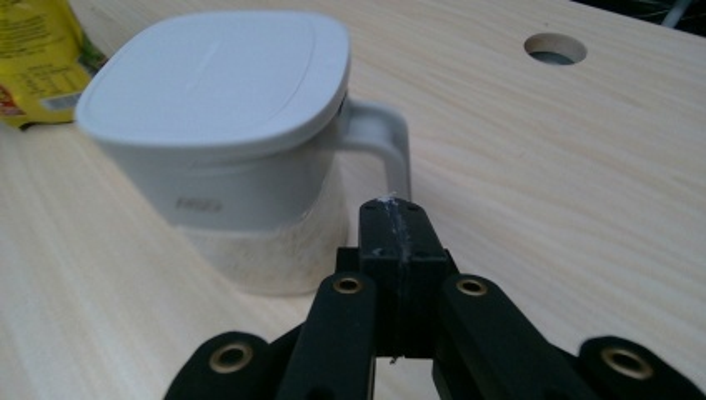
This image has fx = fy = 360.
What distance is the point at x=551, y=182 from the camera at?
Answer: ~22.2 centimeters
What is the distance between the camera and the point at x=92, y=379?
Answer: ~17.5 centimeters
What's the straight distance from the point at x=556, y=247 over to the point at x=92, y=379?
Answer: ~24.7 centimeters
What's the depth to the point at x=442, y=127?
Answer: ~25.9 centimeters
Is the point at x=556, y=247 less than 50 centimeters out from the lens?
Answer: yes
